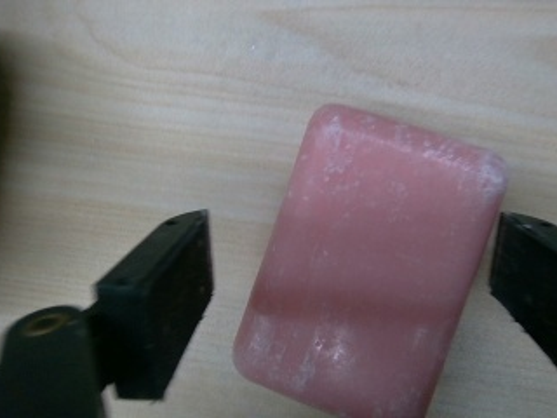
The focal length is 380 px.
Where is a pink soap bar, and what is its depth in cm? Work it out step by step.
Position in the image: (389, 215)
Opposite edges: (271, 234), (464, 300)
Size in the image = sqrt((464 - 271)^2 + (300 - 234)^2) = 204 px
Actual size: about 5.0 cm
Distance from the camera = focal length * actual size / size in the image = 380 * 5.0 / 204 = 9.3 cm
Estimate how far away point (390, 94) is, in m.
0.12
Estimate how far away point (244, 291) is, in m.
0.13
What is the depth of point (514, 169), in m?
0.12
